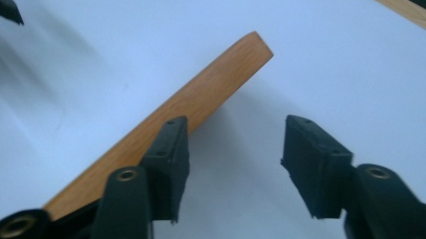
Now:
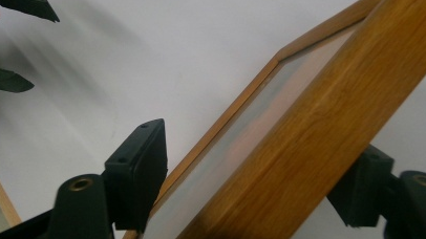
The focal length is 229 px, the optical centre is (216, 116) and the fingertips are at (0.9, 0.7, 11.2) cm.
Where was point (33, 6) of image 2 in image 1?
[3, 9]
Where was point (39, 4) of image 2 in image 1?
[9, 9]
